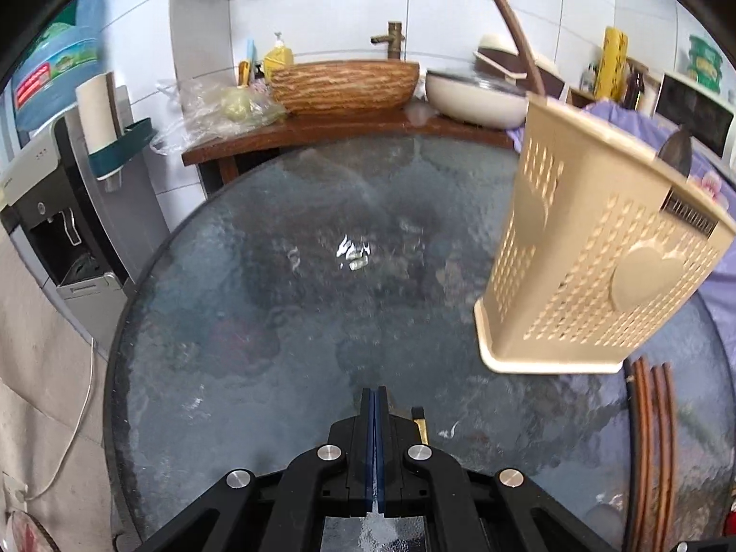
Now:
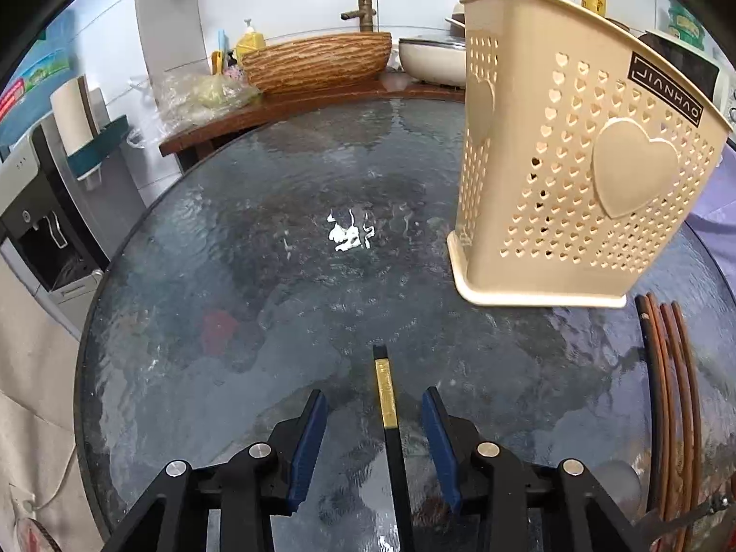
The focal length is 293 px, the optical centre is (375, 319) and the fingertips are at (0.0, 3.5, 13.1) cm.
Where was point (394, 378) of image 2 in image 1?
[425, 432]
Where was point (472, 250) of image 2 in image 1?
[500, 331]
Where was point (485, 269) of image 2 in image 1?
[508, 346]
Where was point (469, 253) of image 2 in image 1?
[496, 330]
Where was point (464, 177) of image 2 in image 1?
[499, 261]
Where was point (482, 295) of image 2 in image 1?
[501, 364]
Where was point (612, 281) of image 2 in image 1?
[610, 354]
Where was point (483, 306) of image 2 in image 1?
[500, 373]
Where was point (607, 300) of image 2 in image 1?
[604, 367]
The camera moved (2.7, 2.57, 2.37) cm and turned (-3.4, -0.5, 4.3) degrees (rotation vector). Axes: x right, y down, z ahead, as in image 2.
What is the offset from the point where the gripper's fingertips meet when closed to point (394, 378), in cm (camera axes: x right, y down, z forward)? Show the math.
Same point in image 1: (425, 432)
Lens distortion: too large to triangulate
Estimated depth ~ 13.8 cm
Right of the camera = (x - centre x) * depth / focal length = (394 - 375) * 13.8 / 293 = 0.9 cm
Down from the camera = (y - centre y) * depth / focal length = (378 - 319) * 13.8 / 293 = 2.8 cm
From the fingertips = (right, down, depth) - fingertips = (0.9, 2.8, 13.8) - (0.0, 3.5, 13.1) = (0.9, -0.7, 0.7) cm
Between the fingers? maybe
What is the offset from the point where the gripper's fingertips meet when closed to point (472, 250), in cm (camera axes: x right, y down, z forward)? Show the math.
Same point in image 1: (500, 331)
Lens distortion: small
Corrected for the turn = (500, 331) rotated by (3.4, 0.5, -4.3) degrees = (503, 304)
Disparity in y = 304 - 250 = 54 px
Pixels from centre = 304 - 319 = -15 px
Depth = (focal length * move down - pixels from centre * move ahead) / disparity = (293 * 2.57 - (-15) * 2.37) / 54 = (753.01 - (-35.55)) / 54 = 788.56 / 54 = 14.6 cm
Right of the camera ~ 5.1 cm
Down from the camera ~ -3.7 cm
From the fingertips = (right, down, depth) - fingertips = (5.1, -3.7, 14.6) - (0.0, 3.5, 13.1) = (5.1, -7.2, 1.5) cm
Between the fingers? no
